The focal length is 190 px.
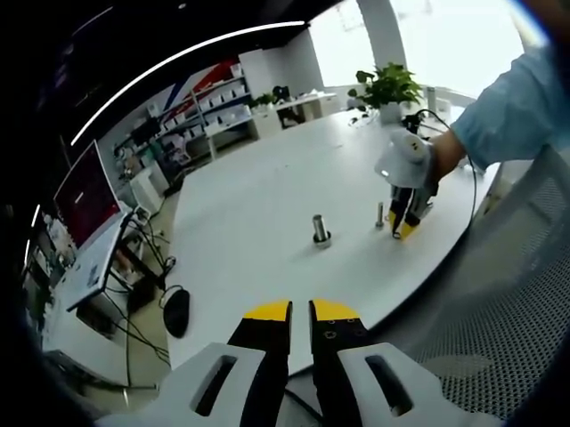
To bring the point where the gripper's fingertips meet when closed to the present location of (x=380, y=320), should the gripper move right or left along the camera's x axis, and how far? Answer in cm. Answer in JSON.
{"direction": "right", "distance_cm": 12.8}

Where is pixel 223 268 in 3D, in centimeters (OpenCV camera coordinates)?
(-16.4, 11.5, 39.5)

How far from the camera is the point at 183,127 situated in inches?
162.84

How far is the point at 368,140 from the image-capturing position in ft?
2.397

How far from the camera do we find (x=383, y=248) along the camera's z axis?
32.4 centimetres

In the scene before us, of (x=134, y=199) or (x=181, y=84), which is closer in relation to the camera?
(x=134, y=199)

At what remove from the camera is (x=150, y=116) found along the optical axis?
11.531 ft

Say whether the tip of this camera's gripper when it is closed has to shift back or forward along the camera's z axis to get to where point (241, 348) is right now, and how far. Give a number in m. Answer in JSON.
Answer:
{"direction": "back", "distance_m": 0.064}

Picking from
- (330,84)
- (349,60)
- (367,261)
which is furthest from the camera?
(330,84)

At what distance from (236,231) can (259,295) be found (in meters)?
0.214

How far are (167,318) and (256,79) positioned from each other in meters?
5.623

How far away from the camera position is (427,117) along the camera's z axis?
34.19 inches

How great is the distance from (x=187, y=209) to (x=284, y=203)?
44.2cm

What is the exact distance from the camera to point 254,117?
2.602 meters

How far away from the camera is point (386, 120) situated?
34.76 inches

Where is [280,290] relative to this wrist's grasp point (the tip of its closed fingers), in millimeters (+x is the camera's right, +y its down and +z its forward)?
(-25, 80, 195)

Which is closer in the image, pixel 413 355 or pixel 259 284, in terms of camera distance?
pixel 413 355

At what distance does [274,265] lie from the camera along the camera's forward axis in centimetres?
36.6

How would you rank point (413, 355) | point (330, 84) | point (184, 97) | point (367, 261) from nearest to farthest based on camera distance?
point (413, 355) < point (367, 261) < point (330, 84) < point (184, 97)

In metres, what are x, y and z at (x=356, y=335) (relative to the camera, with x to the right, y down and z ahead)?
(0.026, 0.052, 0.067)

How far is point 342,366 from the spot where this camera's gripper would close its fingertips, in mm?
78

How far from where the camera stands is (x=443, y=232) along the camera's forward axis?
0.985 ft

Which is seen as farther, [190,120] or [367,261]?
[190,120]

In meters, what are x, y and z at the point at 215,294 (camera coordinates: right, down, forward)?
(-0.168, 0.160, 0.345)

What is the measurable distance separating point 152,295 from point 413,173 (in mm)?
2238

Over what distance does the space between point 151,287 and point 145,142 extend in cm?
349.9

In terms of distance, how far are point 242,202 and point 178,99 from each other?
18.087ft
